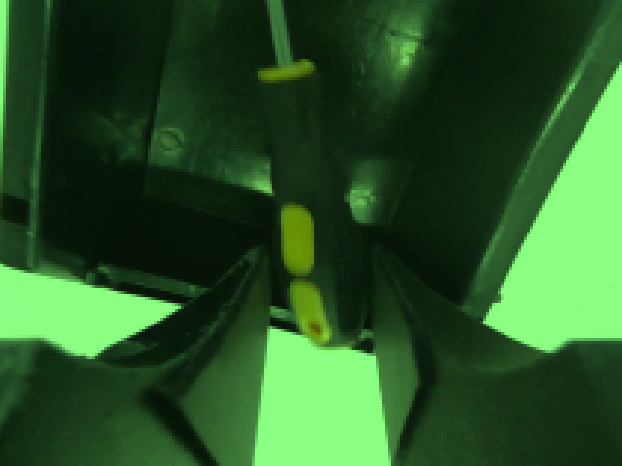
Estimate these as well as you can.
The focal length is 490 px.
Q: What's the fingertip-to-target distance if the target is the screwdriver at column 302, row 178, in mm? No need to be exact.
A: 32
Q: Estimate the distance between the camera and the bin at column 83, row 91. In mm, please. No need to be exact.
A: 119
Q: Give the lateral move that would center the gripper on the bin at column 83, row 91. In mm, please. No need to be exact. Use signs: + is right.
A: -58
